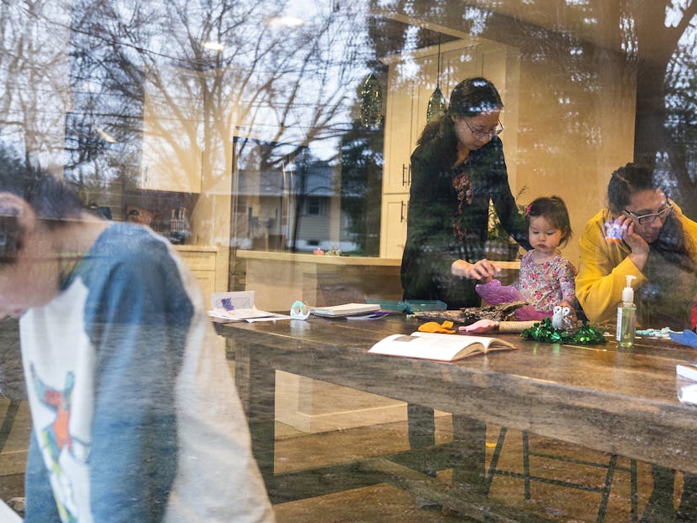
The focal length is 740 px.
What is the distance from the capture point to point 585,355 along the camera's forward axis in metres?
1.32

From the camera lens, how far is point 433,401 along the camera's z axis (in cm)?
128

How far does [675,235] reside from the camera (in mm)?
1308

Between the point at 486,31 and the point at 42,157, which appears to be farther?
the point at 486,31

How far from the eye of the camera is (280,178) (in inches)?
51.8

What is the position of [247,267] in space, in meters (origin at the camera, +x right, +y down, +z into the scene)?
(-0.17, 0.01, 1.30)

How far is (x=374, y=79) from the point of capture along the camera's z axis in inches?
58.1

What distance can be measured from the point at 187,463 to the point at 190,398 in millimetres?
109

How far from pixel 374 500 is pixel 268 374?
29 centimetres

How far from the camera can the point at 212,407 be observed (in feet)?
4.37

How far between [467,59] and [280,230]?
537 millimetres

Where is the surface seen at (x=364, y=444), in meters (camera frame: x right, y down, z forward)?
(0.03, 0.33, 1.35)

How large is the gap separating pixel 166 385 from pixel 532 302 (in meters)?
0.75

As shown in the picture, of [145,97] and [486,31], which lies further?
[486,31]

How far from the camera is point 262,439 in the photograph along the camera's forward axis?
133 cm

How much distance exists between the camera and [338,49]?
146 centimetres

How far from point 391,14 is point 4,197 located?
790 mm

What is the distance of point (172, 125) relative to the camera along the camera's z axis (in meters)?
1.26

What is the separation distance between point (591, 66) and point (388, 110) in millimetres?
405

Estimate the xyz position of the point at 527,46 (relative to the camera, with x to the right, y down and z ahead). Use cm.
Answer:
(36, -44, 147)
